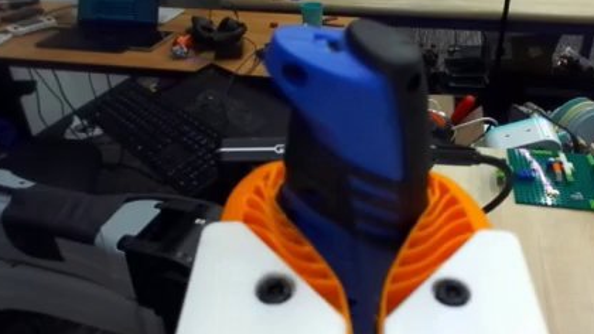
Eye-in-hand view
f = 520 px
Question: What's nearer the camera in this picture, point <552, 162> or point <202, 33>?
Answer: Point <552, 162>.

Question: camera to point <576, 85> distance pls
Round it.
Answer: Approximately 7 feet.

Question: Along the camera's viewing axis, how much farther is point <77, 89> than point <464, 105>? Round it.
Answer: Approximately 6 feet.

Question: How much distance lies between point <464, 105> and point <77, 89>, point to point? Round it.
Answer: Approximately 8 feet.

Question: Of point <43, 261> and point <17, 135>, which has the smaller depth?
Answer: Point <43, 261>.

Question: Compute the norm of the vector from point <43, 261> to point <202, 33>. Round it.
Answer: Approximately 4 feet.

